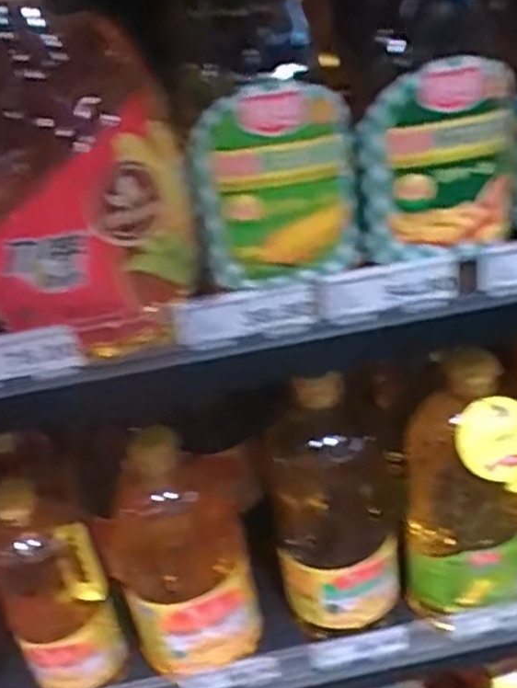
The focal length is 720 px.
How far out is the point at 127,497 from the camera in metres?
0.611

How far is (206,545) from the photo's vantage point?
687 millimetres

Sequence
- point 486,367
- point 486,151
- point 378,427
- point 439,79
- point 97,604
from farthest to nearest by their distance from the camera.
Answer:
1. point 378,427
2. point 97,604
3. point 486,367
4. point 486,151
5. point 439,79

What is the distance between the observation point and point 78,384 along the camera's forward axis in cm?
48.3

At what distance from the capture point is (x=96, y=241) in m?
0.440

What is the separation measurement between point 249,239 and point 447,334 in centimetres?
29.6

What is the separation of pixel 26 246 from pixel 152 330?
3.74 inches

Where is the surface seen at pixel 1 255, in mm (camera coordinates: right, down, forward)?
(-156, -54, 449)

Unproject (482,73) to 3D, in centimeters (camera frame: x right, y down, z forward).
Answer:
(13.4, -16.1, 43.0)

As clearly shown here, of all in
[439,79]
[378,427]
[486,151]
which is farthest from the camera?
[378,427]

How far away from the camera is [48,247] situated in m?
0.438

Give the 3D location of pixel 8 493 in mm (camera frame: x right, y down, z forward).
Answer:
(-201, 121, 585)

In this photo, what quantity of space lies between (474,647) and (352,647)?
0.120 metres

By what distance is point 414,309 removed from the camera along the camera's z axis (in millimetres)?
492

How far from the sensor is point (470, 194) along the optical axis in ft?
1.525

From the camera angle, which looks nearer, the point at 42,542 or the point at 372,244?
the point at 372,244

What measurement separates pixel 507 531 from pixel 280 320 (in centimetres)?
34.0

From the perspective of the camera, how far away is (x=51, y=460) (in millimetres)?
742

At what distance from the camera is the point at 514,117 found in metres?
0.457

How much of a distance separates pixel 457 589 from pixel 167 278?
15.97 inches

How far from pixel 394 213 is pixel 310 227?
0.055 m

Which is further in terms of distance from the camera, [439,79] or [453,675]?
[453,675]

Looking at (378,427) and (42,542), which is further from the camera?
(378,427)
